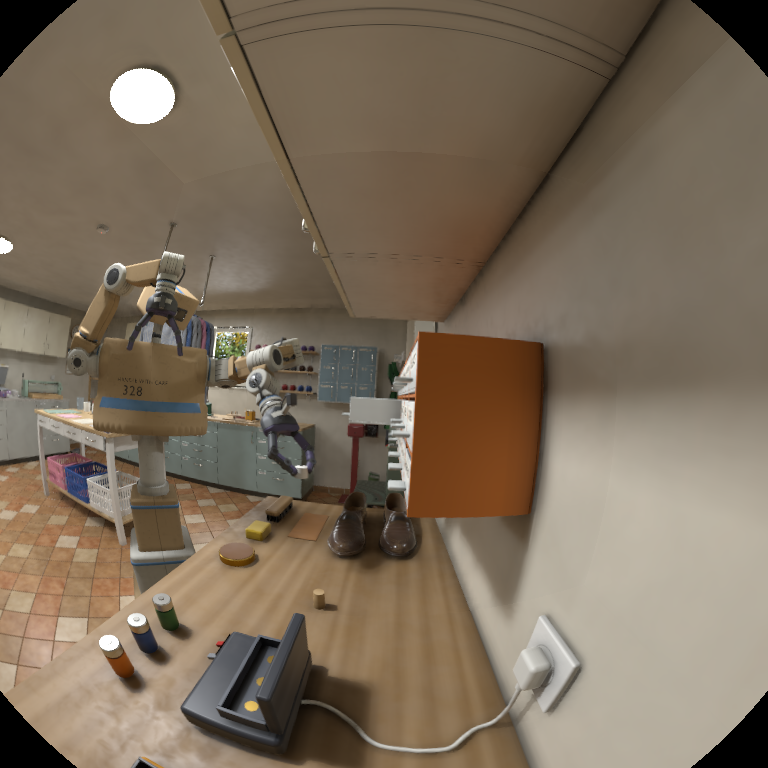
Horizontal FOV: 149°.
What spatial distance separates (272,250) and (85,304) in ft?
12.916

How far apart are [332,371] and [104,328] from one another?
111.87 inches

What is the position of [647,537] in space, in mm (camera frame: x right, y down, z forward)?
(174, 101, 121)

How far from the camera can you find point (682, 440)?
110 mm

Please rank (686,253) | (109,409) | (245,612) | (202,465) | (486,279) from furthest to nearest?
(202,465)
(109,409)
(486,279)
(245,612)
(686,253)

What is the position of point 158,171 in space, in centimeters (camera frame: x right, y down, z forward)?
(-122.3, -115.3, 97.3)

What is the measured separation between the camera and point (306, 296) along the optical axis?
3.293 metres

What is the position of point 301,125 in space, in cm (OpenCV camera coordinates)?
(-8.5, -26.7, 21.5)

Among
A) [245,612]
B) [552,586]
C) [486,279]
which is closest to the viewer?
[552,586]

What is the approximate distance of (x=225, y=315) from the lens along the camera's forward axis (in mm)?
3785

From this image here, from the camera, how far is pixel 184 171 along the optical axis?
1.040m

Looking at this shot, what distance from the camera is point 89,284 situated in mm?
2216

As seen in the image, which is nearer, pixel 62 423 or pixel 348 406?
pixel 62 423

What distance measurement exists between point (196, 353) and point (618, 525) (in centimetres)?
112.5

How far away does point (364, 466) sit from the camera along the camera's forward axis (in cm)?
365.0

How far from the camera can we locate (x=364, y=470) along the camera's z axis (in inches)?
143.62

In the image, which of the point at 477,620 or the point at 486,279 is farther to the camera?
the point at 486,279

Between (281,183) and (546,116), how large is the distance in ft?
5.192

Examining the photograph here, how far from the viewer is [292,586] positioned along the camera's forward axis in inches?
18.64

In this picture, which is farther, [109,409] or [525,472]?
[109,409]

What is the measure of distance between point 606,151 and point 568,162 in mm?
70

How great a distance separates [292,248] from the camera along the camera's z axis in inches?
82.66

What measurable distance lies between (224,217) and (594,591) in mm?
2277
